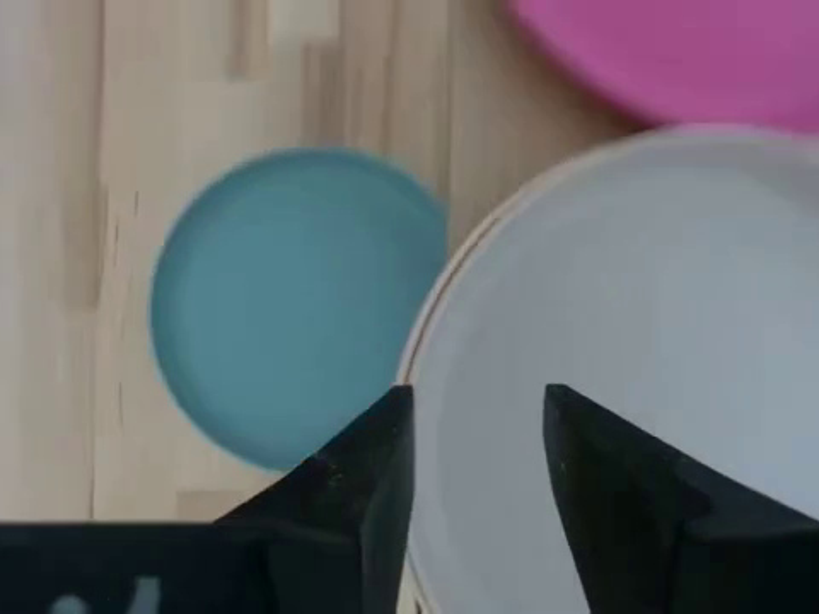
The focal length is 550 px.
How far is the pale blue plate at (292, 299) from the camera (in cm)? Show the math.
True size ≈ 19.2 cm
Opposite edges: (220, 446), (348, 150)
Size in the image = √((348 - 220)² + (446 - 150)²) = 322 px
Distance from the camera = focal length × true size / size in the image = 550 × 19.2 / 322 = 32.8 cm
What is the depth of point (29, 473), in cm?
31.9
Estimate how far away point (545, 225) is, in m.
0.164
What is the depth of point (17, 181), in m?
0.318
